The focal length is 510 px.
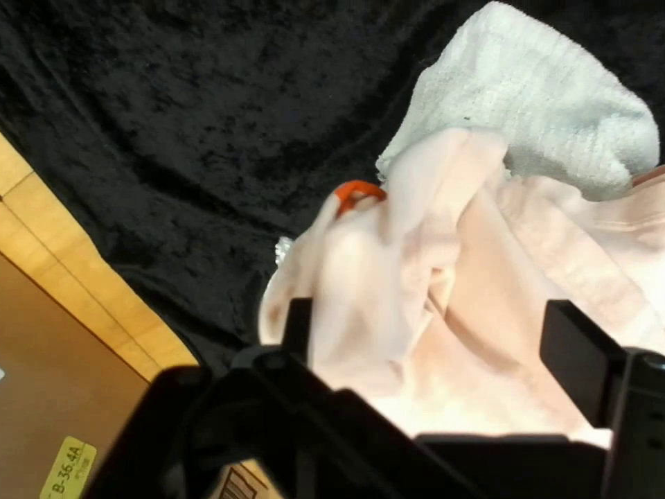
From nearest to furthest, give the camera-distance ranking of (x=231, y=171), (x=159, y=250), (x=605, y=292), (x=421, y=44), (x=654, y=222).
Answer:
1. (x=605, y=292)
2. (x=654, y=222)
3. (x=421, y=44)
4. (x=231, y=171)
5. (x=159, y=250)

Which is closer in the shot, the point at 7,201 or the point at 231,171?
the point at 231,171

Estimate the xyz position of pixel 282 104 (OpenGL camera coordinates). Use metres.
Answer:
(-0.031, 0.092, -0.323)

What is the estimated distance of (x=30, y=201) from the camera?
0.394 meters

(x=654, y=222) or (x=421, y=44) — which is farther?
(x=421, y=44)

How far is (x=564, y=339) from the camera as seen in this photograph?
0.150m

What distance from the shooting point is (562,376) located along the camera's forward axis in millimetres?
150

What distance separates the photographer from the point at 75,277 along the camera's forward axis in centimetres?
42.0

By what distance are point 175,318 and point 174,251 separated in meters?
0.058

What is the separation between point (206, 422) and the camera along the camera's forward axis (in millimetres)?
105

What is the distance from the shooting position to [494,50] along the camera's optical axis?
10.91 inches

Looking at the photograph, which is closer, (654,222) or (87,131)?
(654,222)

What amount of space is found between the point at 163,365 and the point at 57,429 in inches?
3.85

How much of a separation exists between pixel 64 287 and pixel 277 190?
0.213 meters

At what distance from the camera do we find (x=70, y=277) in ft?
1.380

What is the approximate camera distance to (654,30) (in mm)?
272

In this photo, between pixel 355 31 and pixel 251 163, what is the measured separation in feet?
0.353

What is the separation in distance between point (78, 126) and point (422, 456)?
0.355 metres

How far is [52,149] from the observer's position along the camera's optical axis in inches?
14.45

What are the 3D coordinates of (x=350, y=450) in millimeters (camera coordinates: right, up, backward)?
(3, -33, -84)

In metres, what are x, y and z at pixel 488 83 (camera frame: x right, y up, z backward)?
(0.086, 0.092, -0.281)

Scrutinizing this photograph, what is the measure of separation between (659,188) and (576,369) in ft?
0.466

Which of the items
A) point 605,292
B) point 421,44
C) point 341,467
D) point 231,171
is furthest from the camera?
point 231,171
